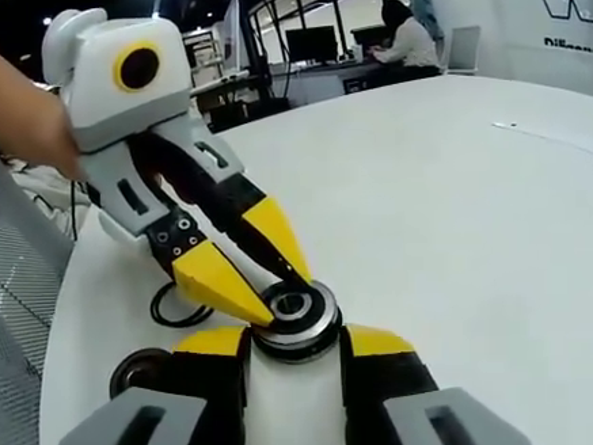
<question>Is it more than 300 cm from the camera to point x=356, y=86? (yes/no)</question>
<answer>No.</answer>
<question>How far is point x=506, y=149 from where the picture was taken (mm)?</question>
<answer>266 mm.</answer>
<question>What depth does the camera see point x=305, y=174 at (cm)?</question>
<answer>31.5 cm.</answer>
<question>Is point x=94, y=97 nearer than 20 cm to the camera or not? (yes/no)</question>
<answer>Yes.</answer>
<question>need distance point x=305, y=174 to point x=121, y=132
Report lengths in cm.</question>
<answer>21.2 cm.</answer>
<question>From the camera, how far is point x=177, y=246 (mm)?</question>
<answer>122 mm.</answer>
